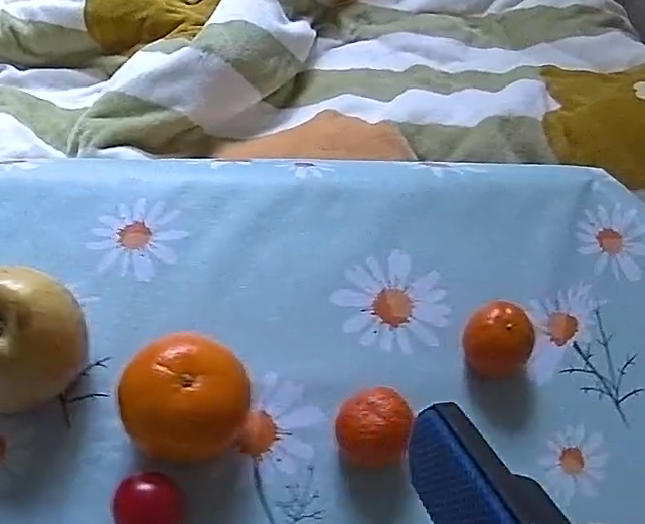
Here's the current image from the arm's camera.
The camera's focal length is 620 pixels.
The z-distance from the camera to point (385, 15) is 769 millimeters.
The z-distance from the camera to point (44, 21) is 661 millimeters.
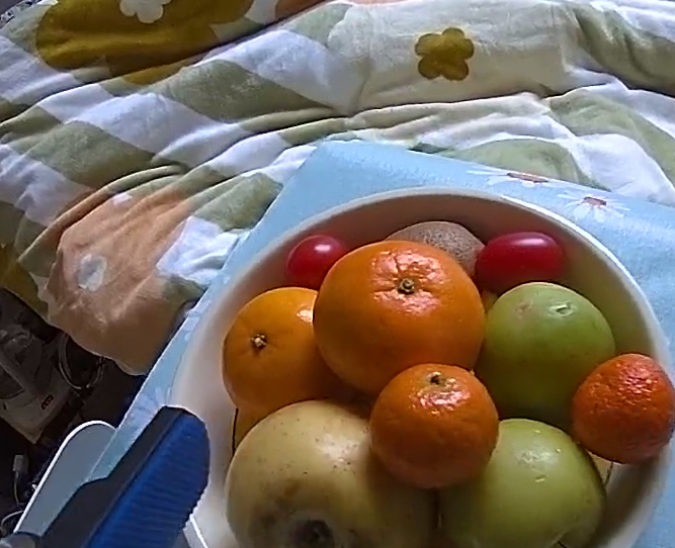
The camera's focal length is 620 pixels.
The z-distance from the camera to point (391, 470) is 176 millimeters.
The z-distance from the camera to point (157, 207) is 685 millimeters.
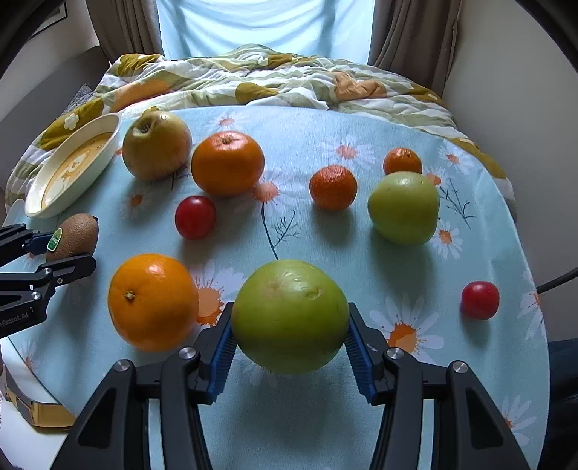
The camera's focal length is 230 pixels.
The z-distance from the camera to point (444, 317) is 134 millimeters.
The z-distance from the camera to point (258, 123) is 249 millimeters.
